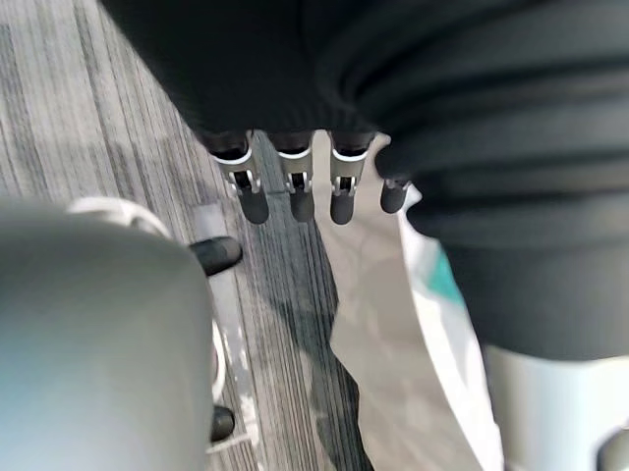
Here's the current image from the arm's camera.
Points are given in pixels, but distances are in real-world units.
Work out how far the spot at x=517, y=312 is from the spot at x=357, y=105. Round it. Write numbers in words.
Five centimetres.

How much distance separates the camera from the spot at x=517, y=312? Round it. Write numbers in words.
Six centimetres.

What depth would a depth sensor at the camera report for the spot at x=110, y=451? Round it. Write numbers in words.
Eleven centimetres.

Checking: how far is the spot at x=499, y=296 from my camera right now? Round it. Write numbers in words.
Six centimetres.

What distance separates the spot at x=326, y=317 from the spot at x=16, y=429? Round it. Write numbers in words.
Fifty-six centimetres.

Which one's nearer, the spot at x=16, y=429 or the spot at x=357, y=105?
The spot at x=357, y=105.

